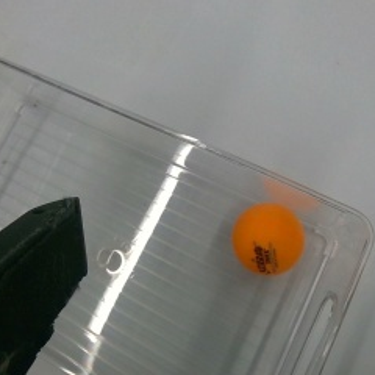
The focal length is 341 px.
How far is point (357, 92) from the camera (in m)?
0.230
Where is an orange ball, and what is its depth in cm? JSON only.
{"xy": [268, 238], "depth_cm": 17.6}
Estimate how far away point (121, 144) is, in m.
0.249
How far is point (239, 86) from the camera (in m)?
0.245
